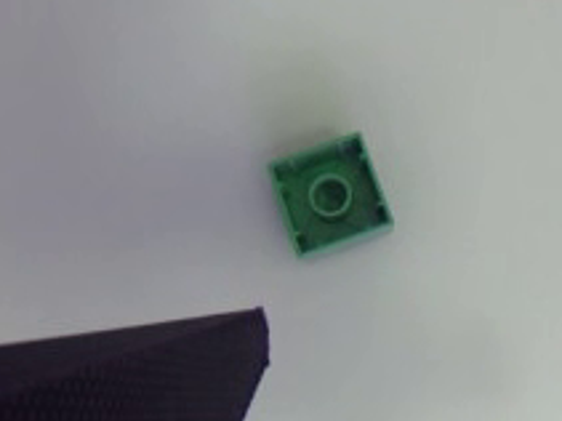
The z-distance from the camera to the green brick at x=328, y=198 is 197 mm.
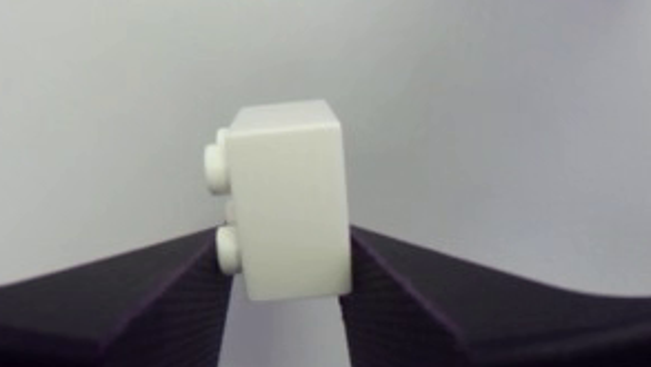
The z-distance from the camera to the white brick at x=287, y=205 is 97 mm.
